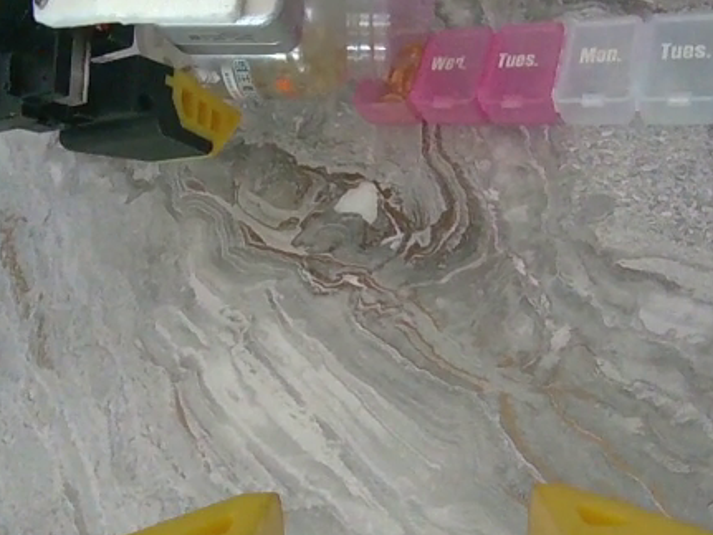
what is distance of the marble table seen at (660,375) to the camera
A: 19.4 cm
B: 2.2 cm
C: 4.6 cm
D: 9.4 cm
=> A
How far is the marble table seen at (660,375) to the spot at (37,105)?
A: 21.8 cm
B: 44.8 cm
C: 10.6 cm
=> A
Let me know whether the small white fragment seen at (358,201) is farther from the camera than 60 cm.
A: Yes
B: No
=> B
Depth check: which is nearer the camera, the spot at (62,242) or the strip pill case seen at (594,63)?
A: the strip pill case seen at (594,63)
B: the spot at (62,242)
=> A
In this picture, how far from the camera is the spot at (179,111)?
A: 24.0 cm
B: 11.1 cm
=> A
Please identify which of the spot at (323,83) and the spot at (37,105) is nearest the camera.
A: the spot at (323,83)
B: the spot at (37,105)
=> B
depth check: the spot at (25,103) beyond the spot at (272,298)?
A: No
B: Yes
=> A
